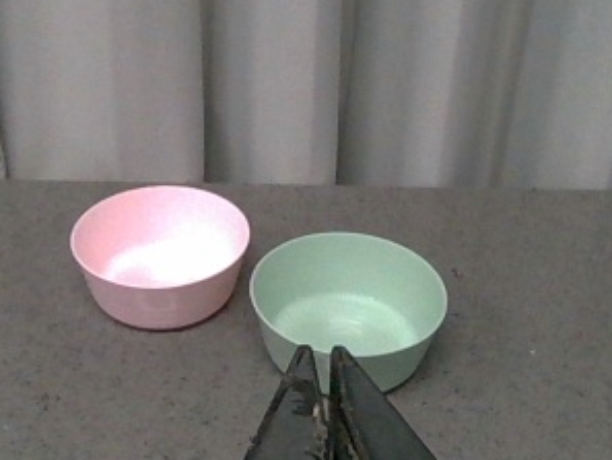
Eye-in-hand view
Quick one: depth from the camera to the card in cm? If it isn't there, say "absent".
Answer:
absent
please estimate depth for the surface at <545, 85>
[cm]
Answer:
About 71.6 cm.
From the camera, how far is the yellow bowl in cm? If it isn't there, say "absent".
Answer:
absent
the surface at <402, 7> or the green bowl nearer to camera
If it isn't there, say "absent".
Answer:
The green bowl.
